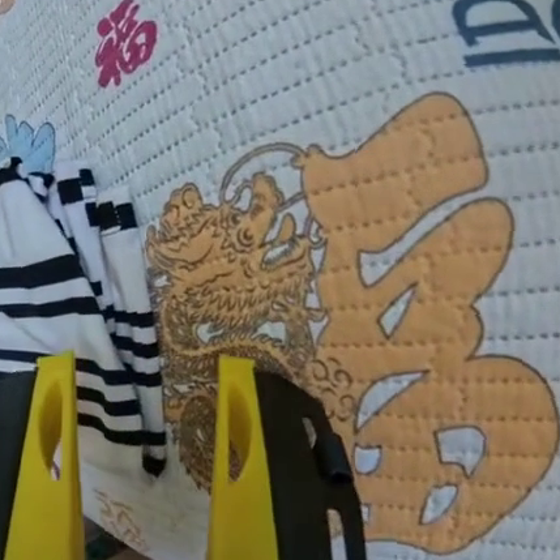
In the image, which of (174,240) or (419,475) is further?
(174,240)

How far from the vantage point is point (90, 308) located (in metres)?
0.161

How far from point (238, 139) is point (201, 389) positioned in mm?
102

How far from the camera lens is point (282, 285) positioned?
130 mm

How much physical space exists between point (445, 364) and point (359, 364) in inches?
1.09

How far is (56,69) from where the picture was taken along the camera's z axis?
16.9 cm

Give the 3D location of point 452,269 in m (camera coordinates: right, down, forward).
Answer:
(0.050, -0.005, 0.106)

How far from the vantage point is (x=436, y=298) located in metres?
0.109

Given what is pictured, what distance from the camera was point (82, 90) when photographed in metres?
0.162

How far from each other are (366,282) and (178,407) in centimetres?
10.3

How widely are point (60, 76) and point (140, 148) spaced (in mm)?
83

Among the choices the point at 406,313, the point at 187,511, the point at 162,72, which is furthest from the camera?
the point at 187,511

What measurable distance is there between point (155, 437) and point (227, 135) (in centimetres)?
14.4

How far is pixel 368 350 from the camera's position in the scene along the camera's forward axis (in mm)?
119

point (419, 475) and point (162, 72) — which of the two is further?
point (162, 72)

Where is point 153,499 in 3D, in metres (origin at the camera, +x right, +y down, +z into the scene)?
(-0.068, 0.126, 0.178)

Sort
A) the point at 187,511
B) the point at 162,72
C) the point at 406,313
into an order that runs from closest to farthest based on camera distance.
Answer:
the point at 406,313
the point at 162,72
the point at 187,511

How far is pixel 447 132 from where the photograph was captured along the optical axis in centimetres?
10.3

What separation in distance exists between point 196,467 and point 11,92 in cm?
26.5

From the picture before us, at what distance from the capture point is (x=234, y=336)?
0.141 metres

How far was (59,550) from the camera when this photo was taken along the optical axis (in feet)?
0.147

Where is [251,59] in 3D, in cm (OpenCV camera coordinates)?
(-0.5, -7.8, 12.2)

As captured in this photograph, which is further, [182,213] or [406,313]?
[182,213]
